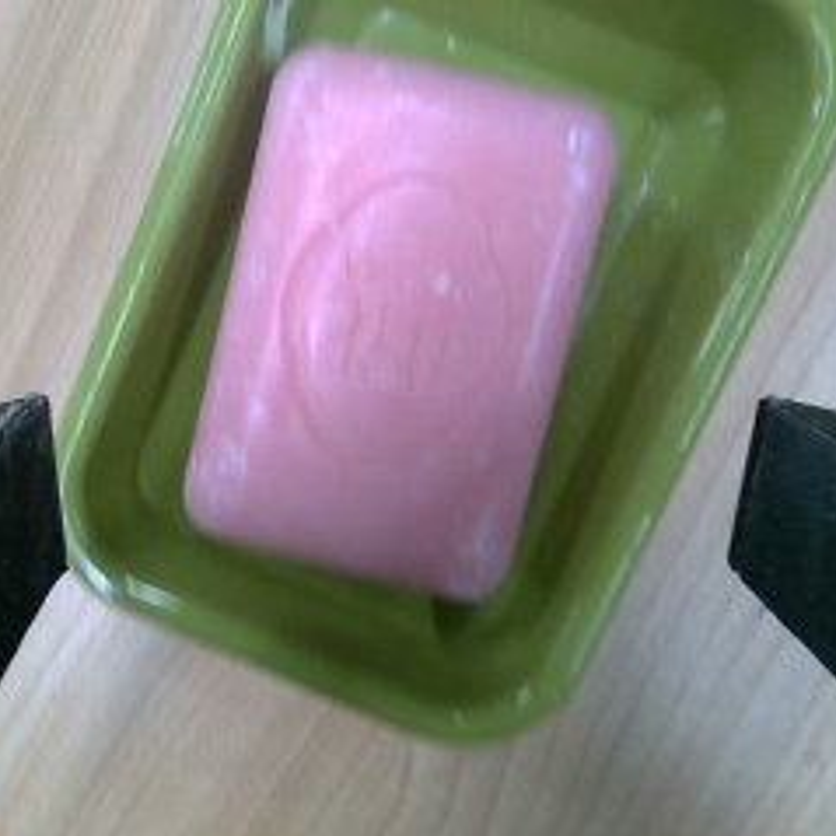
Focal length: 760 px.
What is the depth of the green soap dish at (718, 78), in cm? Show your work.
True size ≈ 8.8 cm
Edges: (164, 169), (707, 403)
Size in pixels = sqrt((707 - 164)^2 + (403 - 169)^2) = 591 px
Distance from the camera = focal length * true size / size in pixels = 760 * 8.8 / 591 = 11.3 cm
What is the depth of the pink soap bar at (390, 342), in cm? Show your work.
True size ≈ 7.1 cm
Edges: (335, 564), (457, 75)
Size in pixels = sqrt((457 - 335)^2 + (564 - 75)^2) = 504 px
Distance from the camera = focal length * true size / size in pixels = 760 * 7.1 / 504 = 10.7 cm
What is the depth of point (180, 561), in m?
0.13
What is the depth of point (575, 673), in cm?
11.8
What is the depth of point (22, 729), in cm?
16.6
